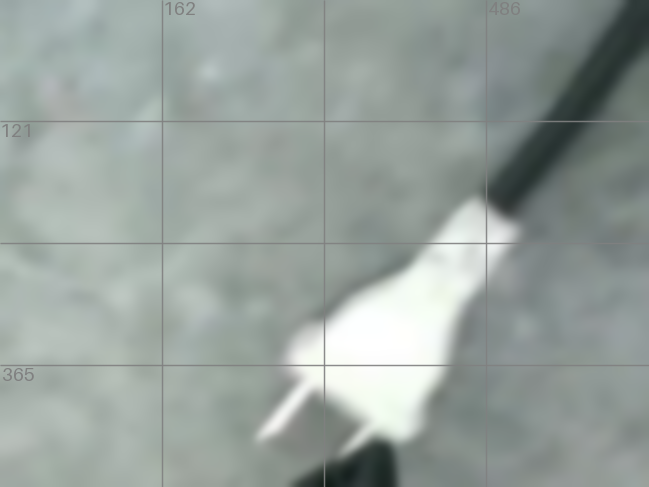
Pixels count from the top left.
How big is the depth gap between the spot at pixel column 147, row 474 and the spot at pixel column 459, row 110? Just about 0.027 m.
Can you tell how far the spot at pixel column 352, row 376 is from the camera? 0.165 m.
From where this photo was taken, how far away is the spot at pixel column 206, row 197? 0.163 m or so.
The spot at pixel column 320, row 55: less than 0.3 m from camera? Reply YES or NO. YES
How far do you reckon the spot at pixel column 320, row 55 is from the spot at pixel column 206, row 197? I'd say 0.029 m.
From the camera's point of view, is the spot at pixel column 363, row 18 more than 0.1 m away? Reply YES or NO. YES
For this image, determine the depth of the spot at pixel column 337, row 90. Roughly 0.155 m from the viewpoint.
